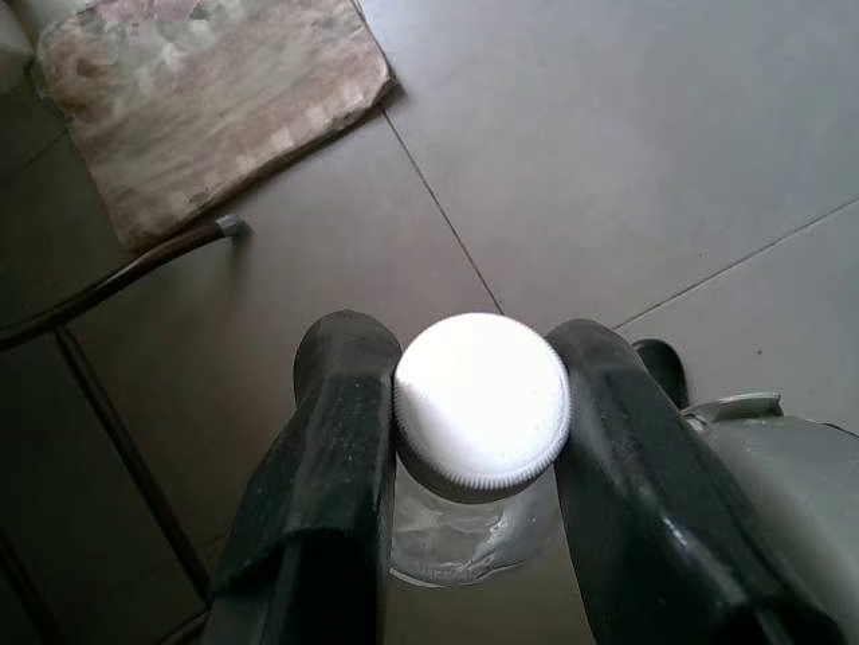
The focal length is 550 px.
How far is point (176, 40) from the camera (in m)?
0.664
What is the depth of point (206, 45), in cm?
65.9
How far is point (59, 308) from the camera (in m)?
0.601
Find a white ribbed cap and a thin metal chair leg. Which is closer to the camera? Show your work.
White ribbed cap: at (481, 389), depth ~ 8.0 cm
Thin metal chair leg: at (117, 433), depth ~ 64.6 cm
Depths: 8.0 < 64.6
Answer: white ribbed cap
